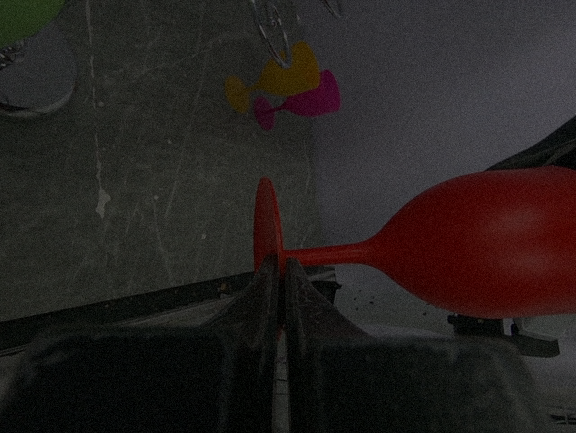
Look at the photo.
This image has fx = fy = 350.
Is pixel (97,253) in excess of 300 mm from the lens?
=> yes
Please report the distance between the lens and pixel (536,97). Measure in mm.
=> That's 726 mm.
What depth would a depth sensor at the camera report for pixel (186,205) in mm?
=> I'd say 561 mm.
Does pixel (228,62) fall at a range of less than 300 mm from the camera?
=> no
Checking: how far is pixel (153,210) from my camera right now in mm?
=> Maybe 507 mm.
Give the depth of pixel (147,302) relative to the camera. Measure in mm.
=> Close to 495 mm.
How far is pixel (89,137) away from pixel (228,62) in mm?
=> About 355 mm apart.
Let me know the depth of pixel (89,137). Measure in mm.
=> It's roughly 440 mm from the lens.
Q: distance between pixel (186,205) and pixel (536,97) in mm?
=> Somewhere around 738 mm.
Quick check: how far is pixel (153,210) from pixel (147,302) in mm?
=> Close to 130 mm.
